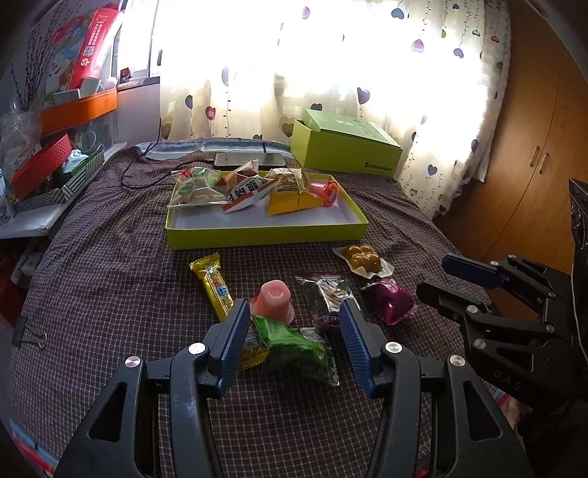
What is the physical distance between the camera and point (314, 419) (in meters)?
0.152

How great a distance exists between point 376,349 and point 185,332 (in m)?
0.184

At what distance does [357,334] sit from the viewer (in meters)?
0.087

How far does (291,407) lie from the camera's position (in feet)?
0.515

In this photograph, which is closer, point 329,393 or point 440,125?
point 329,393

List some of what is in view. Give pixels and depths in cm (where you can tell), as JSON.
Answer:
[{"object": "wooden wardrobe", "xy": [533, 166]}, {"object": "binder clip", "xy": [29, 333]}, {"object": "green packet", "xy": [298, 346], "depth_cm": 16.8}, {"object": "phone", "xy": [246, 157]}, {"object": "silvery packet", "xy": [323, 294], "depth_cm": 22.8}, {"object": "yellow bar", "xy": [213, 283], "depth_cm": 21.3}]

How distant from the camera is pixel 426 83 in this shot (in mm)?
568

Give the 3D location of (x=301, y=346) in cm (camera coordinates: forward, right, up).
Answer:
(16.8, 0.7, -7.9)

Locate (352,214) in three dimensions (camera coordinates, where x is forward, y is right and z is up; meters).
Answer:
(0.356, 0.097, 0.053)

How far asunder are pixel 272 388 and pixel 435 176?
39.02 inches

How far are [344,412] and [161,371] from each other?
16.7cm

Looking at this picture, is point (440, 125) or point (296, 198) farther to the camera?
point (440, 125)

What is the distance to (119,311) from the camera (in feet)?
0.606

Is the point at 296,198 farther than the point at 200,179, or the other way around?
the point at 296,198

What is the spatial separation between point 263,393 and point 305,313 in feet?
0.315

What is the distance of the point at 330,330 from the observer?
20.2cm

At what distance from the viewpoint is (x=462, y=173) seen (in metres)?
0.752

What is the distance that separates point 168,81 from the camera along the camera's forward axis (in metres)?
0.420
